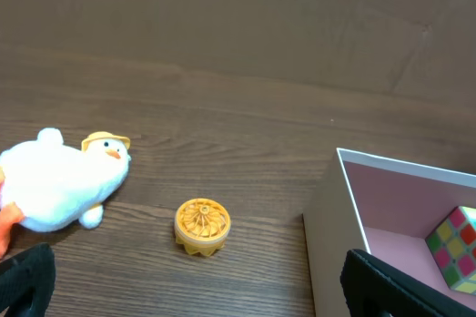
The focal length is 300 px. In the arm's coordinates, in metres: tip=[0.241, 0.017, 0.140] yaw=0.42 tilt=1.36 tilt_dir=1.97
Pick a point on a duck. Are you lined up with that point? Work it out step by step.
Duck: at (50, 181)
Where the gripper would land if lowered vertically: below the image
Offset right in the image ≈ -0.109 m
Offset up in the image ≈ 0.117 m
Image right, in the arm's axes = (cos(yaw), sin(yaw)) = (cos(0.42), sin(0.42)) = (0.913, 0.408)
Image up, in the arm's axes = (-sin(yaw), cos(yaw)) = (-0.408, 0.913)
Move = offset right · image right + offset up · image up = -0.109 · (0.913, 0.408) + 0.117 · (-0.408, 0.913) = (-0.147, 0.062) m
Goal = tip + move = (0.241, 0.017) + (-0.147, 0.062) = (0.094, 0.079) m
Distance to move = √((-0.147)² + 0.062²) = 0.160 m
Lined up (within 0.02 m)? 0.160 ≥ 0.02, so no
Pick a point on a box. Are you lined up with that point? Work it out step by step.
Box: at (384, 199)
Where the gripper would land if lowered vertically: below the image
Offset right in the image ≈ 0.197 m
Offset up in the image ≈ 0.147 m
Image right, in the arm's axes = (cos(yaw), sin(yaw)) = (cos(0.42), sin(0.42)) = (0.913, 0.408)
Image up, in the arm's axes = (-sin(yaw), cos(yaw)) = (-0.408, 0.913)
Move = offset right · image right + offset up · image up = 0.197 · (0.913, 0.408) + 0.147 · (-0.408, 0.913) = (0.120, 0.215) m
Goal = tip + move = (0.241, 0.017) + (0.120, 0.215) = (0.361, 0.232) m
Distance to move = √(0.120² + 0.215²) = 0.246 m
Lined up (within 0.02 m)? 0.246 ≥ 0.02, so no
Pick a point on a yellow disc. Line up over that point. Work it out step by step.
Yellow disc: at (202, 217)
Where the gripper would land if lowered vertically: below the image
Offset right in the image ≈ 0.019 m
Offset up in the image ≈ 0.125 m
Image right, in the arm's axes = (cos(yaw), sin(yaw)) = (cos(0.42), sin(0.42)) = (0.913, 0.408)
Image up, in the arm's axes = (-sin(yaw), cos(yaw)) = (-0.408, 0.913)
Move = offset right · image right + offset up · image up = 0.019 · (0.913, 0.408) + 0.125 · (-0.408, 0.913) = (-0.034, 0.122) m
Goal = tip + move = (0.241, 0.017) + (-0.034, 0.122) = (0.207, 0.139) m
Distance to move = √((-0.034)² + 0.122²) = 0.127 m
Lined up before moving (within 0.02 m)? 0.127 ≥ 0.02, so no
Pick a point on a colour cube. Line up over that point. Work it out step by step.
Colour cube: at (459, 240)
Where the gripper would land if lowered vertically: below the image
Offset right in the image ≈ 0.256 m
Offset up in the image ≈ 0.110 m
Image right, in the arm's axes = (cos(yaw), sin(yaw)) = (cos(0.42), sin(0.42)) = (0.913, 0.408)
Image up, in the arm's axes = (-sin(yaw), cos(yaw)) = (-0.408, 0.913)
Move = offset right · image right + offset up · image up = 0.256 · (0.913, 0.408) + 0.110 · (-0.408, 0.913) = (0.189, 0.205) m
Goal = tip + move = (0.241, 0.017) + (0.189, 0.205) = (0.430, 0.222) m
Distance to move = √(0.189² + 0.205²) = 0.279 m
Lined up before moving (within 0.02 m)? 0.279 ≥ 0.02, so no
